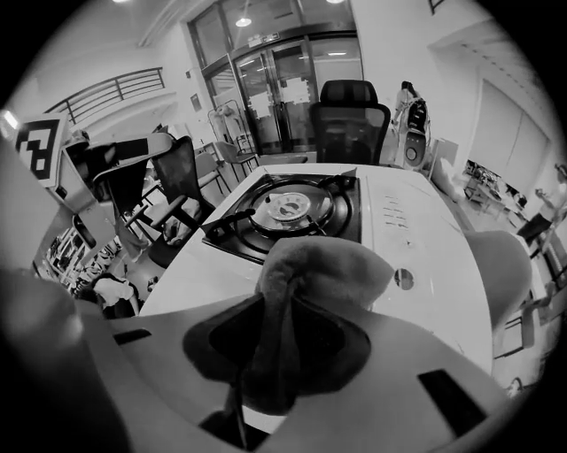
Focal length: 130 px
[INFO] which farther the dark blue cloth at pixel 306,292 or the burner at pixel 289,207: burner
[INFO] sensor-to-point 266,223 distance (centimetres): 20
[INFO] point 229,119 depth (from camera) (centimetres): 245
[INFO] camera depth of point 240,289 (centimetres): 22
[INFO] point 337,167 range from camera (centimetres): 45
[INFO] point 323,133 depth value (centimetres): 76
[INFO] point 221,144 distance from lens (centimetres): 171
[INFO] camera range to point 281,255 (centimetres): 8
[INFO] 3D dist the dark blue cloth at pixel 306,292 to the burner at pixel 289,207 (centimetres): 16
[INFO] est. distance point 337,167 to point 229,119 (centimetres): 335
